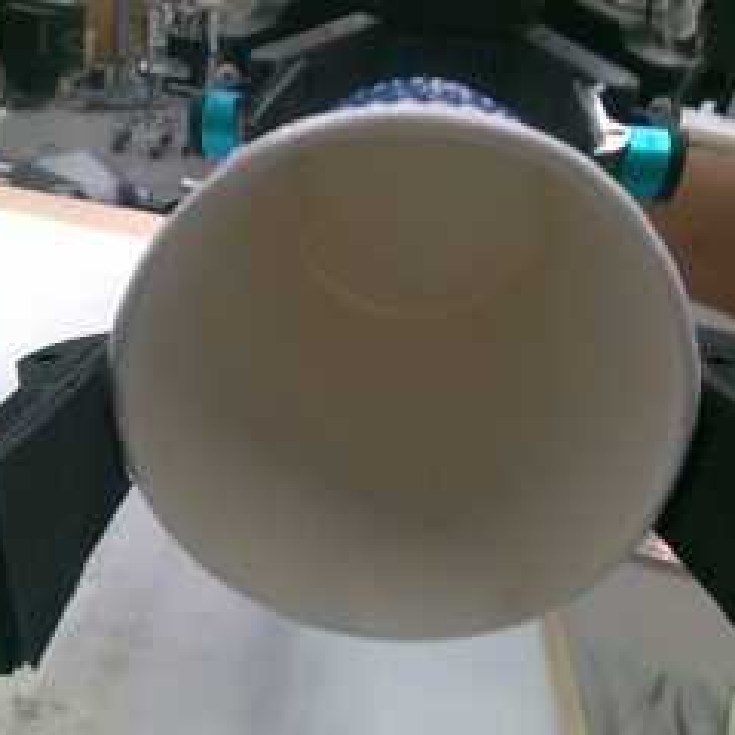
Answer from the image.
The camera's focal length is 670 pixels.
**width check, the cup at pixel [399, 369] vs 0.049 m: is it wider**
yes

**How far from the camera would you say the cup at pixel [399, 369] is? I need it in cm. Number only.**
13.9

